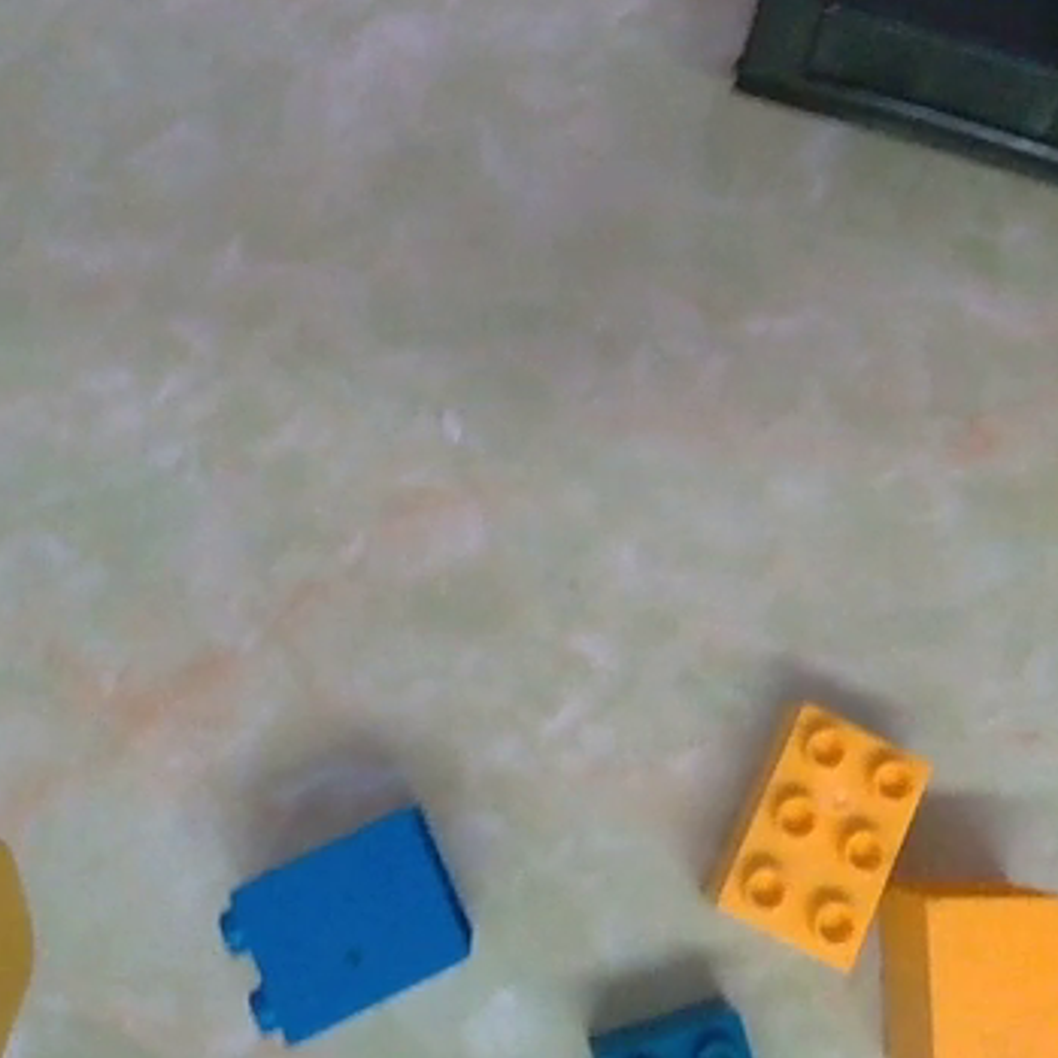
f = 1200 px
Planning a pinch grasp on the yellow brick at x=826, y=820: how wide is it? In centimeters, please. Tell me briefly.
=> The width across the yellow brick at x=826, y=820 works out to 3.2cm.
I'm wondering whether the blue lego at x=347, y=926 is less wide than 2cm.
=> No.
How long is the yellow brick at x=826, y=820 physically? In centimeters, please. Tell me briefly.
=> Along its longest axis, the yellow brick at x=826, y=820 measures 4.7cm.
